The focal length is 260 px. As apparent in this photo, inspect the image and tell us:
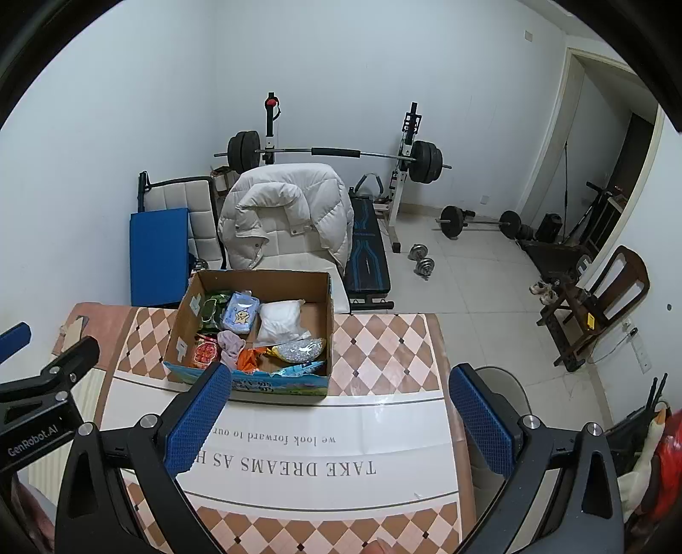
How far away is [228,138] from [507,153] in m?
2.35

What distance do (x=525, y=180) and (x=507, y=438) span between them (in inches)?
108.96

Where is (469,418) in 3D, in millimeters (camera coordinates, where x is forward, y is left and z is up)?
(89, -54, -54)

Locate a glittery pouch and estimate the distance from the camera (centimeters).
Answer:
(301, 350), 52.8 centimeters

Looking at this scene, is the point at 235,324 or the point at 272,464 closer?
the point at 272,464

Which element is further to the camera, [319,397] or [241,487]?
[319,397]

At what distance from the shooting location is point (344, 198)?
107.4cm

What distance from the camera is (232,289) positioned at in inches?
23.68

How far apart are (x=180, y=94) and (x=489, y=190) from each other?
2548 mm

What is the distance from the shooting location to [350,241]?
1.24 meters

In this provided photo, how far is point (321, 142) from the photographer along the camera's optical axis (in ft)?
5.89

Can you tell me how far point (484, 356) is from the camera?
4.435 feet

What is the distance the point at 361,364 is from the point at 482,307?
4.536ft

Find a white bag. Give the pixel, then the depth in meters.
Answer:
[279, 318], 0.552 meters

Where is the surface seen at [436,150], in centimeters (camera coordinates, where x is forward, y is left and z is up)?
(148.3, -63.9, 90.3)

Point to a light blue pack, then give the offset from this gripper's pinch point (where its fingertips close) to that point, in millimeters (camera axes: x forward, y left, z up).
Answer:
[242, 314], offset (451, 224, -25)

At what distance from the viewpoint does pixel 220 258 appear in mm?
1151

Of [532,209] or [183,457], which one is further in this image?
[532,209]

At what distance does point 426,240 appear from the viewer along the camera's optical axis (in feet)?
6.61

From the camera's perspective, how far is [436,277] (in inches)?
68.87

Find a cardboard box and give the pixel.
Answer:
[327,324]
